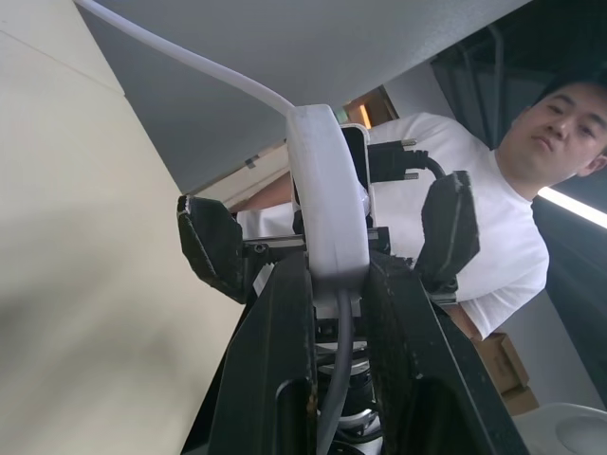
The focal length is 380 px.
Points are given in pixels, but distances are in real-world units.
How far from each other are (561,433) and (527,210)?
26.11 inches

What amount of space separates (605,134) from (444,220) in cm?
74.1

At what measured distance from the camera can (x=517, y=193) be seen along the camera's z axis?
2.618 feet

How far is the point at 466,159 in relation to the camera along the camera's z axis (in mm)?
803

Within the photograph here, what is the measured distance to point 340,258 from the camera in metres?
0.087

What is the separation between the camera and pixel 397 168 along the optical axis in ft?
0.652

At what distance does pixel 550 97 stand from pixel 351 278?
810 mm

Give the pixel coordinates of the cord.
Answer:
[181,58]

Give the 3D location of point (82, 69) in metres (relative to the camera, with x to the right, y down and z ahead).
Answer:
(-0.257, -0.186, 0.431)

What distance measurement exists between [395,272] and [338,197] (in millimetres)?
23

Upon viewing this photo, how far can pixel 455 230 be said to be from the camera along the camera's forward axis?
118 mm

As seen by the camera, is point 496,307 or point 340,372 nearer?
point 340,372

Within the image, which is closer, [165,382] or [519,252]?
[165,382]

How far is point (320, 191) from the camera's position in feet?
0.294

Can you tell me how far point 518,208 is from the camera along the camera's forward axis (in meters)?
0.796

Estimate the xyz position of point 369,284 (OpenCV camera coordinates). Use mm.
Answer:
(15, 13, 87)

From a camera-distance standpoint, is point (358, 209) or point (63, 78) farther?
point (63, 78)

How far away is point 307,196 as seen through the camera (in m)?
0.091

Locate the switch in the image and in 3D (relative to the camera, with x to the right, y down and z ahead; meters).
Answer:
[327, 199], at (0.006, -0.007, 0.089)
